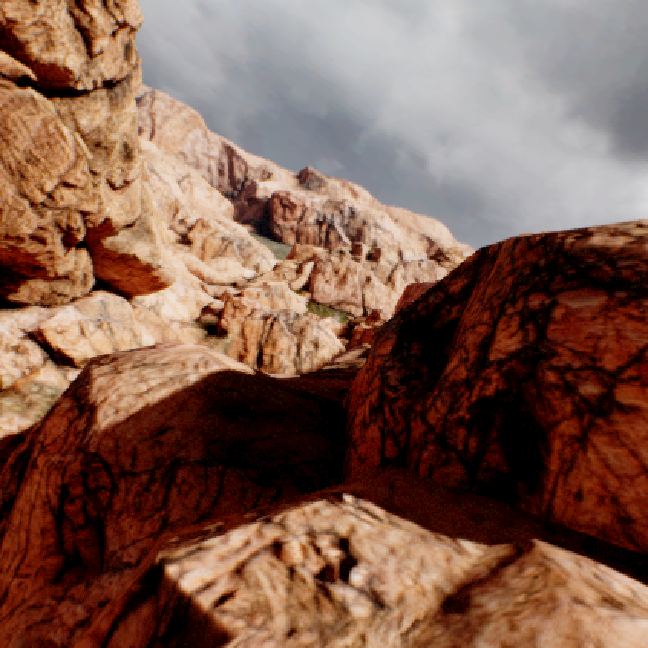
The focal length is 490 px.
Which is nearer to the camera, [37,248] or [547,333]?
[547,333]

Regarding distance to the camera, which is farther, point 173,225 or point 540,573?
point 173,225

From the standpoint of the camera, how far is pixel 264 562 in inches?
248

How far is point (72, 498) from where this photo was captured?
1378cm

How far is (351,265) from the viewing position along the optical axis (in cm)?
6109

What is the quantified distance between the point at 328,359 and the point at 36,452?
32.3m

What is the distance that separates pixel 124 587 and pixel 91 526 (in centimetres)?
723

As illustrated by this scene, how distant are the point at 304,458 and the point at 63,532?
6.65 m

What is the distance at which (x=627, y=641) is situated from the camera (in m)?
4.29

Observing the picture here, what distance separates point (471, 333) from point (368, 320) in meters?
43.9

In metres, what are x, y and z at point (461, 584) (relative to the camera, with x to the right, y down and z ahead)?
(1.77, 3.33, 5.98)

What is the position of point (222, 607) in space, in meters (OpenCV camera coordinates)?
(-1.10, 3.14, 5.43)

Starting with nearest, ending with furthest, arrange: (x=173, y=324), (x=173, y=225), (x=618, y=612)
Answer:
1. (x=618, y=612)
2. (x=173, y=324)
3. (x=173, y=225)

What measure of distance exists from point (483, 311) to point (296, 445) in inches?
290

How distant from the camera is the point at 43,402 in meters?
31.1

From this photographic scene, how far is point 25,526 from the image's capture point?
14.8 metres

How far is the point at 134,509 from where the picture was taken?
41.7 feet

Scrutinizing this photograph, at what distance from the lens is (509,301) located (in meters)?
9.60

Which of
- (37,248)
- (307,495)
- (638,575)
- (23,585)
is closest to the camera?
(638,575)

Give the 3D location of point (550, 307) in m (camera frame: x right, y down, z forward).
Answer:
(4.20, -0.31, 8.71)

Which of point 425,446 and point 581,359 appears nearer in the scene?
point 581,359

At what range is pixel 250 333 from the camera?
46094 millimetres

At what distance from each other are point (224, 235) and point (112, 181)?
46493mm
